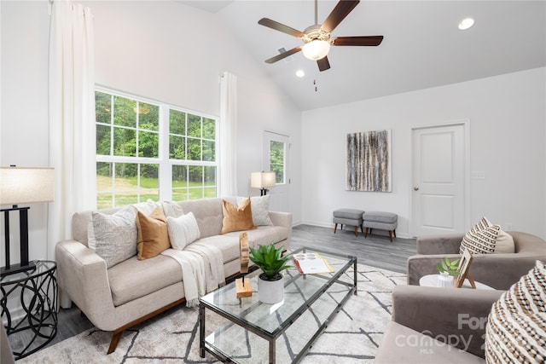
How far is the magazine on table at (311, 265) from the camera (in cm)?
206.2
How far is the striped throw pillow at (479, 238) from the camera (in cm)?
181.8
